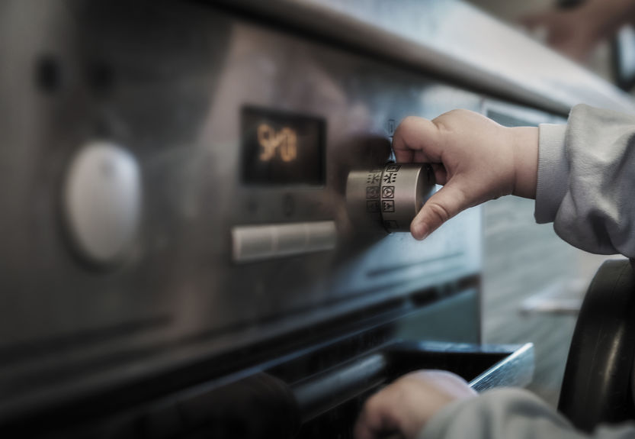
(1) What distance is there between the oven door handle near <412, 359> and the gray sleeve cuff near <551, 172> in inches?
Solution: 6.3 inches
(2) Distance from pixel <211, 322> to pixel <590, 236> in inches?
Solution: 11.2 inches
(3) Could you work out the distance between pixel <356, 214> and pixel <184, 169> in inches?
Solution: 5.1 inches
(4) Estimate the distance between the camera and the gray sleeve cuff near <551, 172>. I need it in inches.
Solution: 21.4 inches
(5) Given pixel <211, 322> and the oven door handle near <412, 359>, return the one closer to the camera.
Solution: Pixel <211, 322>
